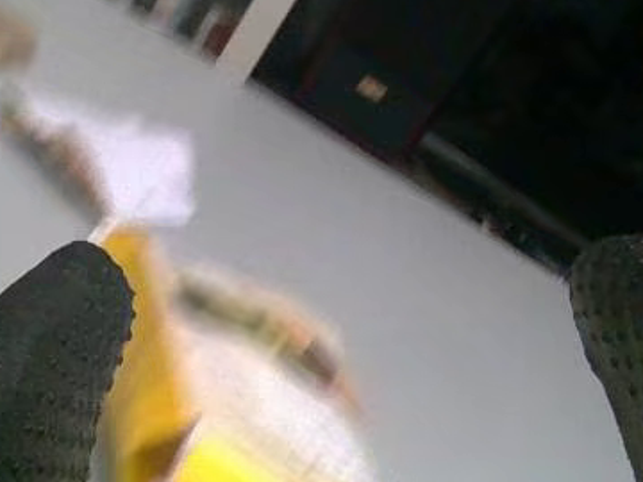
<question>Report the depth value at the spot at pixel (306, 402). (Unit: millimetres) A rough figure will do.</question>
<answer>259mm.</answer>
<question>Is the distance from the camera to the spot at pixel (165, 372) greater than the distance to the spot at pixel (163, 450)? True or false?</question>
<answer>True.</answer>
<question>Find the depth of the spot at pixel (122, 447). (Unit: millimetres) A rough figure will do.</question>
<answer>187mm.</answer>
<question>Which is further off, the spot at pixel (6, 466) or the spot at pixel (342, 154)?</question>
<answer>The spot at pixel (342, 154).</answer>
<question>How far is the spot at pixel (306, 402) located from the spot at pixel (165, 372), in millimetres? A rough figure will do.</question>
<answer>68mm.</answer>
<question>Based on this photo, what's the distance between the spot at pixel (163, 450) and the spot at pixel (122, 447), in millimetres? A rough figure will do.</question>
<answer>16mm.</answer>
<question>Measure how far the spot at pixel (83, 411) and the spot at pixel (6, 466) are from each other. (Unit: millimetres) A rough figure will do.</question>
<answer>19mm.</answer>
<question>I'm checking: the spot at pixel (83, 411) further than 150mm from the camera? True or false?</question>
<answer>False.</answer>
